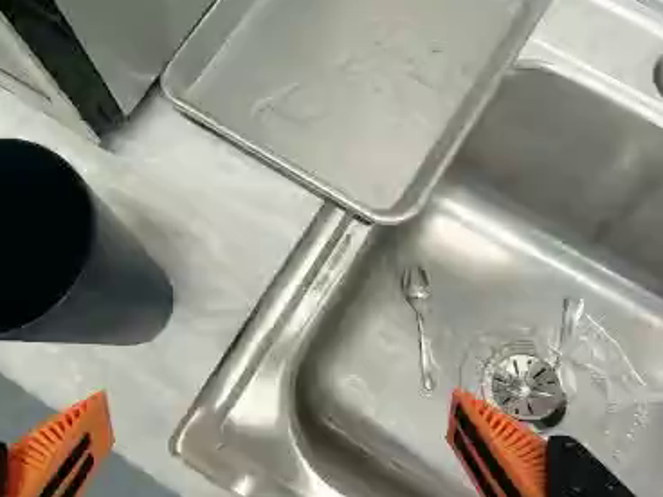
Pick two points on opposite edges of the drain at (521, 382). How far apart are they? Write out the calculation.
Real size: about 11.3 cm
Edges: (494, 355), (560, 421)
Size in pixels = sqrt((560 - 494)^2 + (421 - 355)^2) = 93 px
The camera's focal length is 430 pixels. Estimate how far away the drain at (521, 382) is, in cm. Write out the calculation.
Depth = focal length * real size / size in pixels = 430 * 11.3 / 93 = 52.2 cm
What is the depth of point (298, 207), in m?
0.368
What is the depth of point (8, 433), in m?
1.163
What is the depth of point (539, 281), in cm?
55.3
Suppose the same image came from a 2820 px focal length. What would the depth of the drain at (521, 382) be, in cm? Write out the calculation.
Depth = focal length * real size / size in pixels = 2820 * 11.3 / 93 = 342.6 cm
